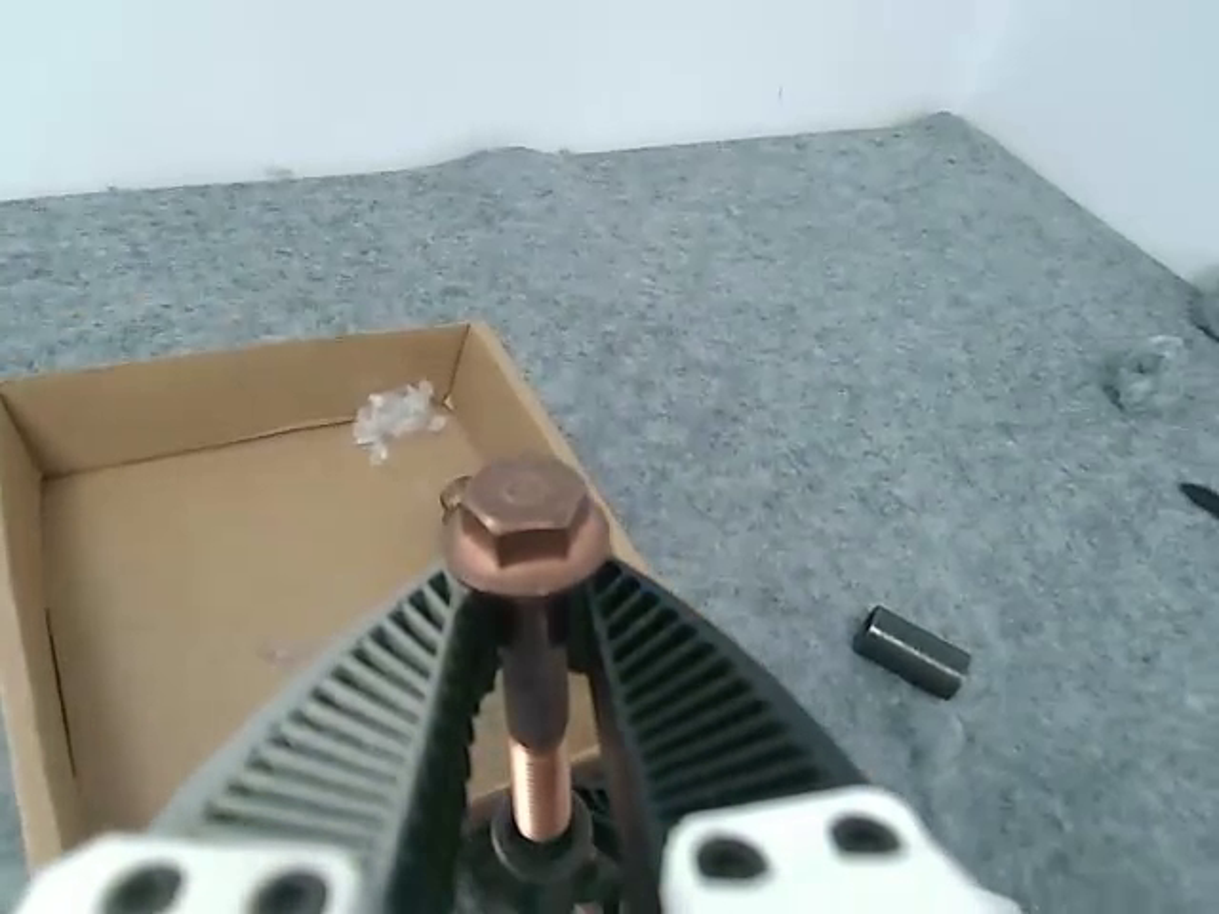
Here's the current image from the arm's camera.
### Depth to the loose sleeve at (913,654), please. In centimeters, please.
28.7 centimeters.

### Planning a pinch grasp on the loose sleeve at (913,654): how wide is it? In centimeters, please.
1.8 centimeters.

